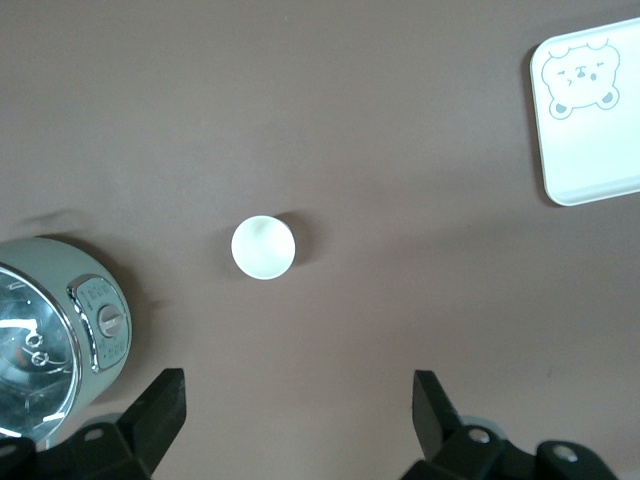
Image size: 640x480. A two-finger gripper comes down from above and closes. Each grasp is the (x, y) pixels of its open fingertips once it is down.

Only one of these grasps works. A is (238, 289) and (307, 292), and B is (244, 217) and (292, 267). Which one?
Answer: B

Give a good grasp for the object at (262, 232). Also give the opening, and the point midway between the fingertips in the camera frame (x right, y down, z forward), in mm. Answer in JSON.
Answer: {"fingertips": [[241, 219], [292, 268]], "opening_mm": 90, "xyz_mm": [-72, -1, 498]}

